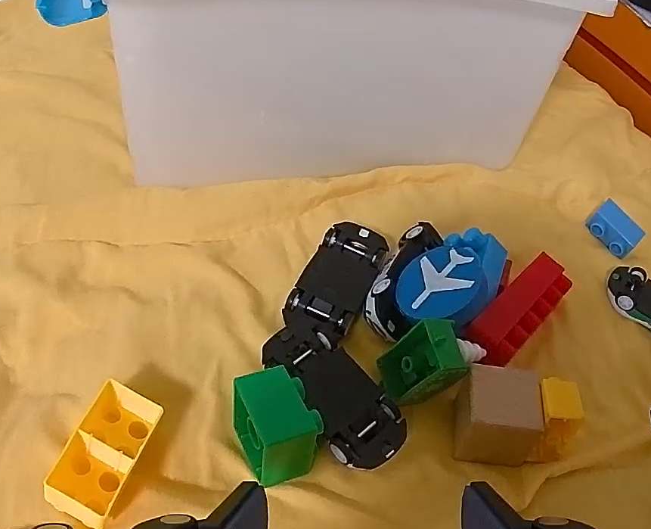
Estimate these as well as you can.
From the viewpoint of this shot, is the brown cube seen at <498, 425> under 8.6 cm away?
no
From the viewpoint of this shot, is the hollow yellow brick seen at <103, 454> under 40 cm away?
yes
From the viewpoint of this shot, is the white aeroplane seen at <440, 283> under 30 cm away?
yes
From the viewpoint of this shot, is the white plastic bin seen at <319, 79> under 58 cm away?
yes
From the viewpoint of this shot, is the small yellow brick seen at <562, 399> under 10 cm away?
no
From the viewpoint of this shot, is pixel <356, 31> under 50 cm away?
yes
